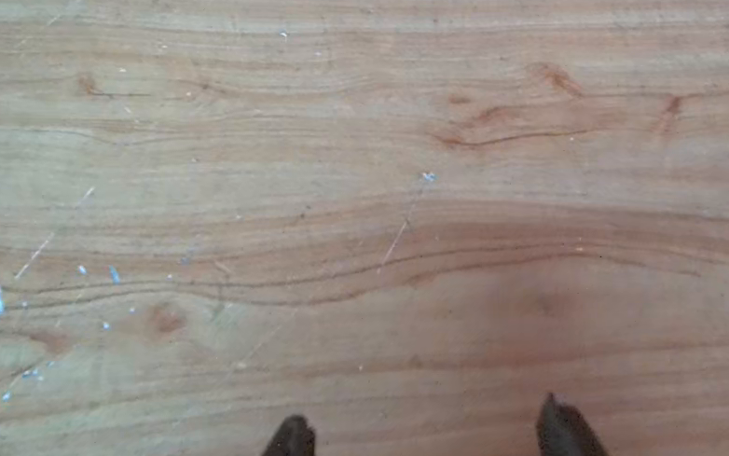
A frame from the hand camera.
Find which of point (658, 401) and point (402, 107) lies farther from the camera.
Point (402, 107)
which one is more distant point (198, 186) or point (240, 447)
Point (198, 186)
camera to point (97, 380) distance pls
18 centimetres
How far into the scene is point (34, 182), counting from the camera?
21 centimetres
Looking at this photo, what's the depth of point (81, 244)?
20 centimetres
